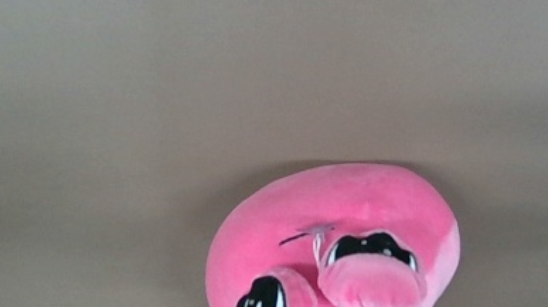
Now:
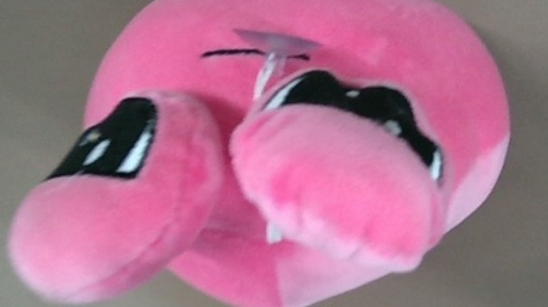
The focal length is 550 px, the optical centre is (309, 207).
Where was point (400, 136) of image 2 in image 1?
[391, 255]
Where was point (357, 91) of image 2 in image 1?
[365, 240]
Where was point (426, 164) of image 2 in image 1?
[407, 264]
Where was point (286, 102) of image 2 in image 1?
[337, 257]
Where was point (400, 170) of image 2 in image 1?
[397, 270]
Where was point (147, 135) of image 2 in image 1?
[280, 292]
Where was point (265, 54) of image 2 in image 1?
[312, 234]
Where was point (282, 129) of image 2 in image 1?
[341, 270]
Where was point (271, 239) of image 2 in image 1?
out of view
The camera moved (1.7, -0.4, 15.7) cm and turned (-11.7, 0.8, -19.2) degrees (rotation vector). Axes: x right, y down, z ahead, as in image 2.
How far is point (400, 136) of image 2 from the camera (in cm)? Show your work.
In image 1: (391, 255)
Lens distortion: small
Corrected for the turn = (391, 255) rotated by (11.7, -0.8, 19.2) degrees = (382, 167)
Shift in y = 167 - 136 = 31 px
Pixels from centre = 167 - 207 = -40 px
Depth = (focal length * move down - pixels from centre * move ahead) / shift = (550 * (-0.4) - (-40) * 15.7) / 31 = (-220 - (-628)) / 31 = 408 / 31 = 13.2 cm
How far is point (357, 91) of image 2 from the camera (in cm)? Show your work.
In image 1: (365, 240)
Lens distortion: small
Corrected for the turn = (365, 240) rotated by (11.7, -0.8, 19.2) degrees = (362, 145)
Shift in y = 145 - 91 = 54 px
Pixels from centre = 145 - 207 = -62 px
Depth = (focal length * move down - pixels from centre * move ahead) / shift = (550 * (-0.4) - (-62) * 15.7) / 54 = (-220 - (-973.4)) / 54 = 753.4 / 54 = 14.0 cm
